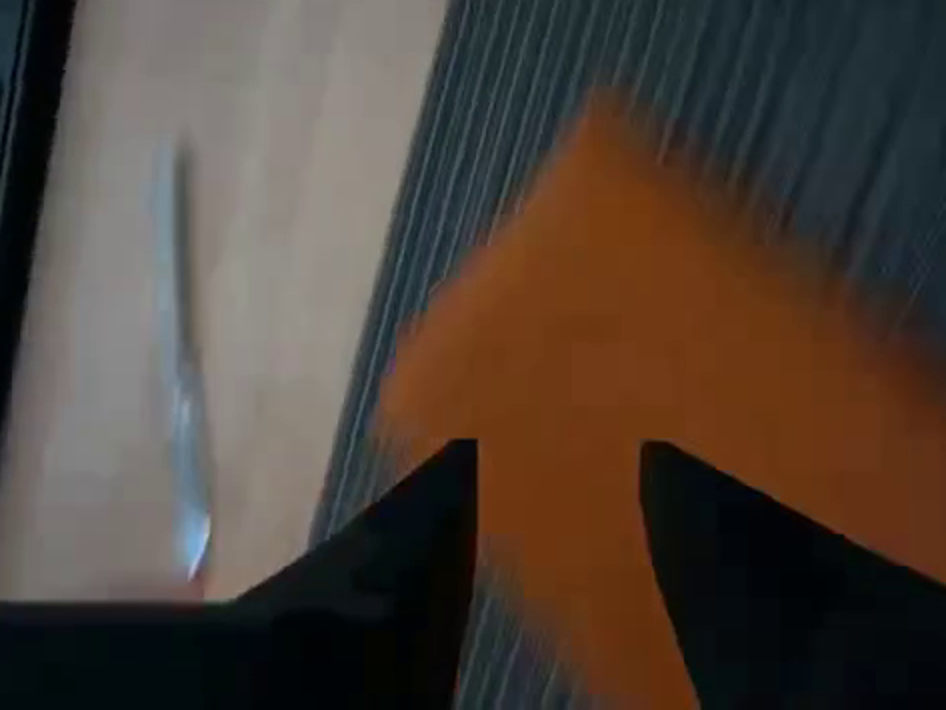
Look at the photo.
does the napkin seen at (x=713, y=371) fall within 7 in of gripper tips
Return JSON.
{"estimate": true}
